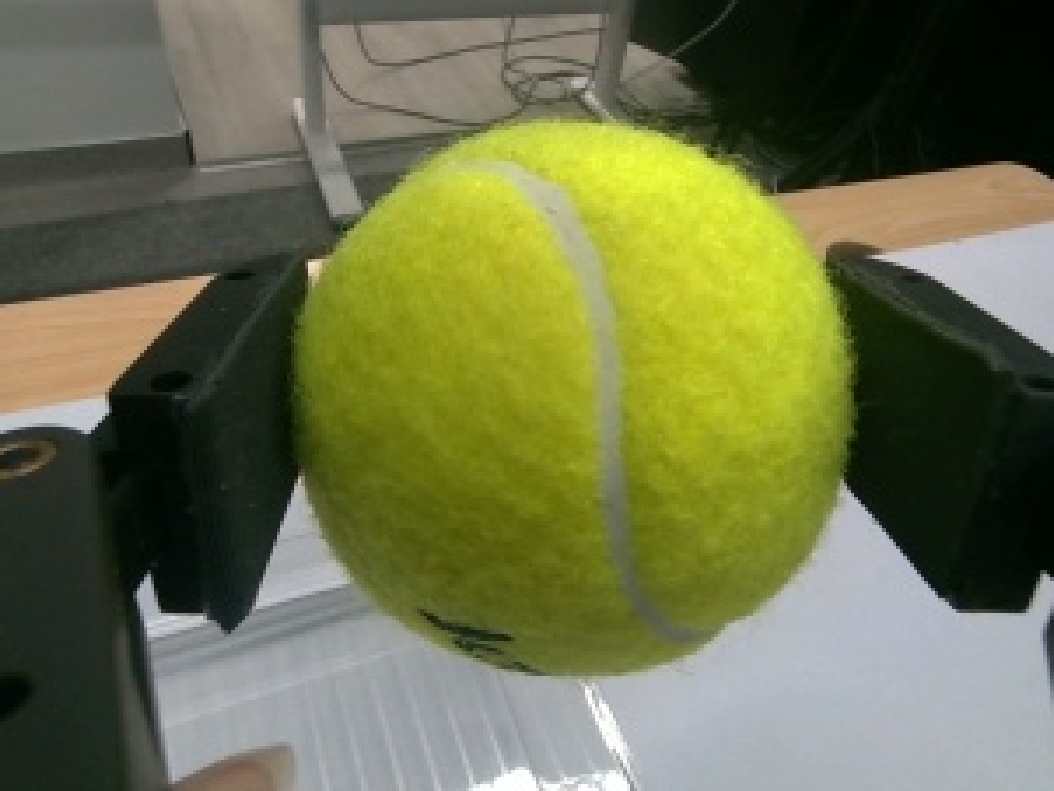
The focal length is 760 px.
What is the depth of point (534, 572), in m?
0.08
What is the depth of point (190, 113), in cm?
187.3
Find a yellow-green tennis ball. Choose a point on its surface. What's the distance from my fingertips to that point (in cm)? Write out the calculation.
Where the fingertips would meet: pixel (548, 338), depth: about 10.8 cm
Yellow-green tennis ball: pixel (572, 351), depth: about 7.5 cm
Ahead = object depth - fingertip depth = 7.5 - 10.8 = -3.3 cm
Right of the fingertips: about 0.1 cm
Down from the fingertips: about 0.3 cm
Total distance = sqrt(ahead^2 + right^2 + down^2) = sqrt((-3.3)^2 + 0.1^2 + 0.3^2) = 3.3 cm
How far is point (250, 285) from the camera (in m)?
0.10
